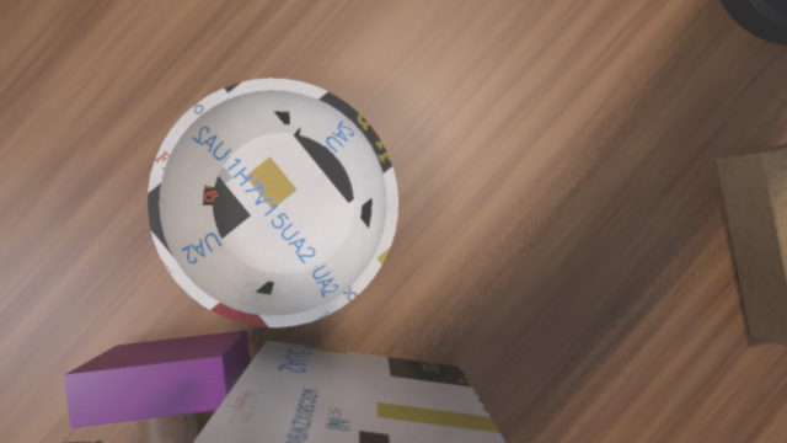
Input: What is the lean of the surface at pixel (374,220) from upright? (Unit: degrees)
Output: 26
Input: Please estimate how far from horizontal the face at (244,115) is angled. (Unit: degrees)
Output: 61
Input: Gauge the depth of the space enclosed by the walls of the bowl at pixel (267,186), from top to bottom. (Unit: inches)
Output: 1.2
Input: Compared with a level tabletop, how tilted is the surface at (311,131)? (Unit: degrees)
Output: 52
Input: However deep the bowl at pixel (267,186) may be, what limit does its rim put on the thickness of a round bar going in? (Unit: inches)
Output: 3.8
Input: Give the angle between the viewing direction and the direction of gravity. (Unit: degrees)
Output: 3
